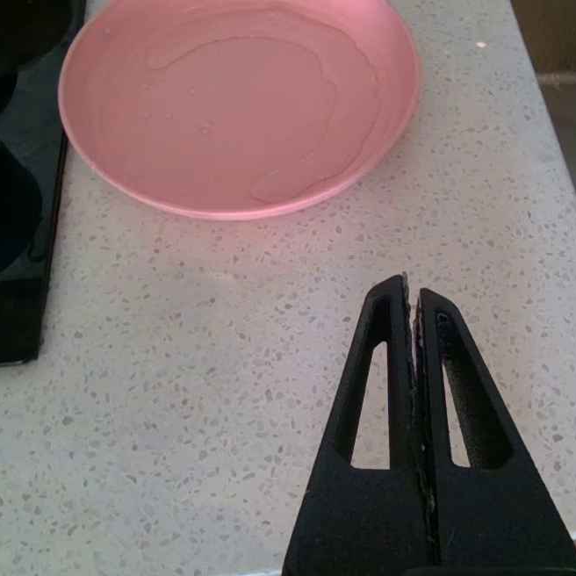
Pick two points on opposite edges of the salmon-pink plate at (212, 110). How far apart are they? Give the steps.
Actual span: about 19.6 cm
Edge pixels: (59, 110), (415, 110)
Span in the image = 415 - 59 = 356 px
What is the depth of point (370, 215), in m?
0.322
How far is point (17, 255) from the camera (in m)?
0.303
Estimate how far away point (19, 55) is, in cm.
36.7
